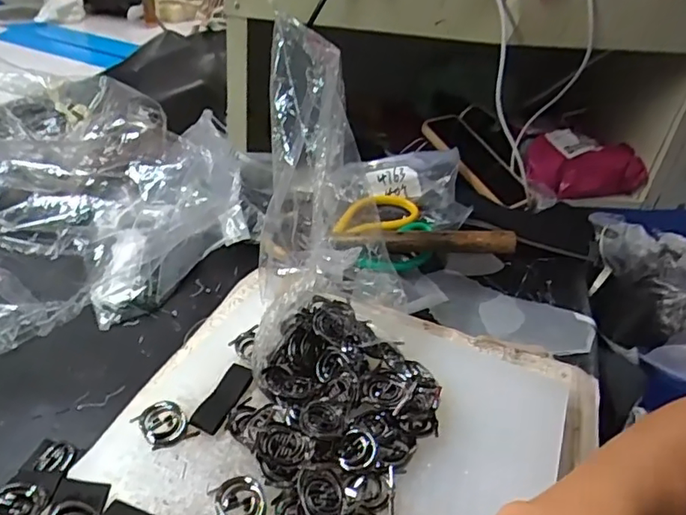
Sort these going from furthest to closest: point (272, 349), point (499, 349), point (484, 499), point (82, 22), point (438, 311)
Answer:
point (82, 22) → point (438, 311) → point (499, 349) → point (272, 349) → point (484, 499)

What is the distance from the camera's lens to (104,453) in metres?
0.331

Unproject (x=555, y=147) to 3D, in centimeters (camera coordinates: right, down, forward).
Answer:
(28.4, -14.8, 74.7)

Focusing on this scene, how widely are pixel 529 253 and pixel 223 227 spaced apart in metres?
0.341

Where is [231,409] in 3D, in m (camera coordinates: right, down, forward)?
(-0.071, 0.097, 0.356)

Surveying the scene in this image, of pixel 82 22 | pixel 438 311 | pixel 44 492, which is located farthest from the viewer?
pixel 82 22

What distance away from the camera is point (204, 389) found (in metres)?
0.380

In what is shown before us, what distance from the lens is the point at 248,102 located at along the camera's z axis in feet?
2.040

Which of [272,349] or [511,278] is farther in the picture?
[511,278]

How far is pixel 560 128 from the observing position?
2.466 ft

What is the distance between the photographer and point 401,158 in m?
0.662

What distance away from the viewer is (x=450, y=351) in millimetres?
441

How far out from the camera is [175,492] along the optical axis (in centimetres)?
31.4

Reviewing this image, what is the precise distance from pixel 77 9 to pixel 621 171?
38.37 inches

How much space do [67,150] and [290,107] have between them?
0.976 ft

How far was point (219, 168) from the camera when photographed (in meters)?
0.585

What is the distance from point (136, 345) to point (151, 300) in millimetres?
47

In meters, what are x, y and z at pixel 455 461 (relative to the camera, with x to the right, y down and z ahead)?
(0.071, 0.129, 0.352)

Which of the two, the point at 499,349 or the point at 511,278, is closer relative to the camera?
the point at 499,349

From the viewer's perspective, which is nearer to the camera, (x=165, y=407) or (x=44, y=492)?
(x=44, y=492)

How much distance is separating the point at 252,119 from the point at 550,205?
395 millimetres

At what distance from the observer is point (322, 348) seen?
0.393 metres

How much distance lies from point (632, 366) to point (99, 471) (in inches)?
19.18
